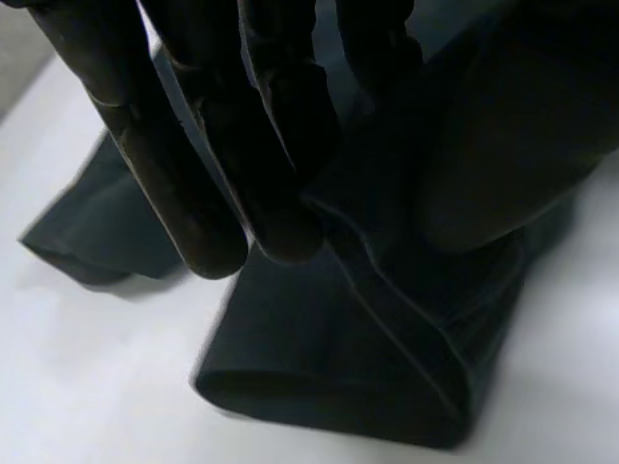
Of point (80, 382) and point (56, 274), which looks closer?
point (80, 382)

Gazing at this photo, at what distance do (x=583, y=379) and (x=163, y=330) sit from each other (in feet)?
0.770

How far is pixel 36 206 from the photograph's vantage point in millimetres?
515

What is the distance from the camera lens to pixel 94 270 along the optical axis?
372mm

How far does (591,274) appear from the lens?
20.4 cm

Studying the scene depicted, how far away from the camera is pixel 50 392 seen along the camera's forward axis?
1.126 feet

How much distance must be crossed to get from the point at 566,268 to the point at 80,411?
0.283 meters

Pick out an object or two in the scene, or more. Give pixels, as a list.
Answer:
- dark cloth [327, 358]

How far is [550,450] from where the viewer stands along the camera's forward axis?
17.8cm

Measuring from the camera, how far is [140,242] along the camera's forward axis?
34.8cm

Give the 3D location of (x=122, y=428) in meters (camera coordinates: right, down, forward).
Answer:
(-0.104, 0.110, 0.294)

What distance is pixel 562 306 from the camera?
204 millimetres

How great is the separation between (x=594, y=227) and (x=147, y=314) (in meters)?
0.261

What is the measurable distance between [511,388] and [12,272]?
1.400 ft

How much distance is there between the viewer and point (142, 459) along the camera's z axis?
0.900 ft

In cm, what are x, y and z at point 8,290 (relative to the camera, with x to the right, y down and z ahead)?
(-24.8, 4.9, 45.0)

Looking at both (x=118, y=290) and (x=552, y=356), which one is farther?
(x=118, y=290)
